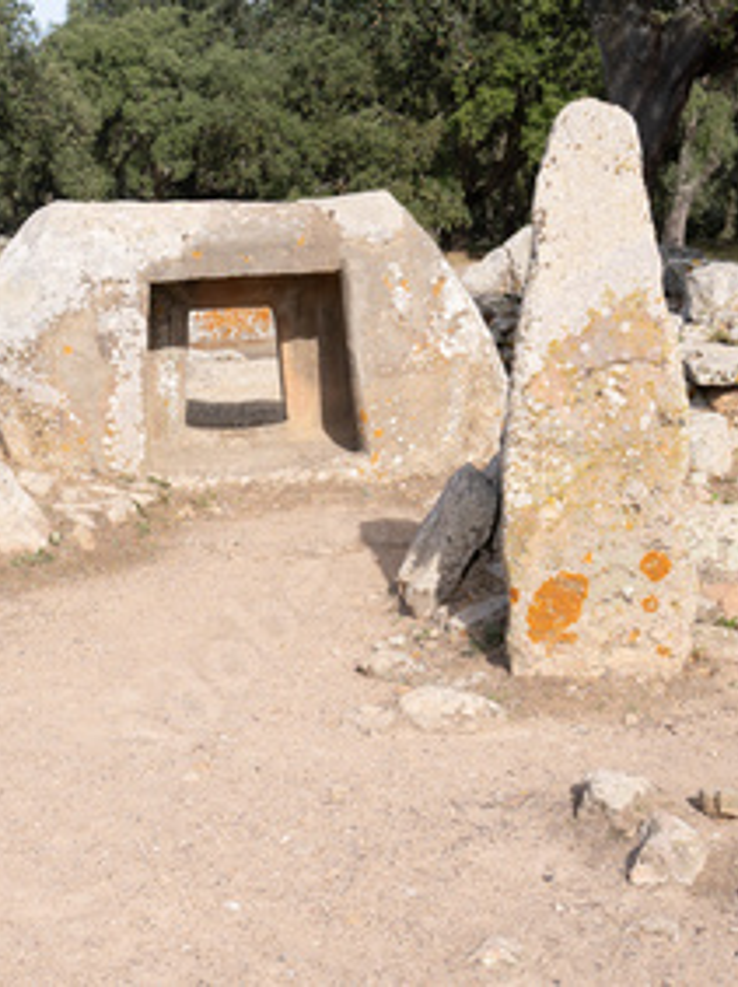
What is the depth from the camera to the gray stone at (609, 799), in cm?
555.5
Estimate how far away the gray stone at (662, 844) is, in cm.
508.2
